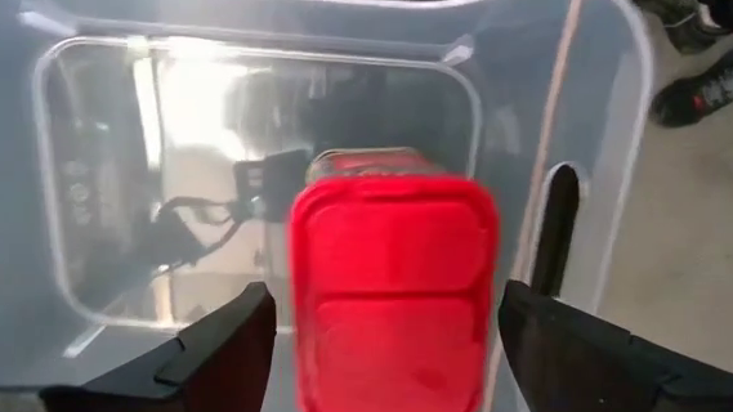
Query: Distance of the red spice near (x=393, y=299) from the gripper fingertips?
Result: Something like 9 millimetres.
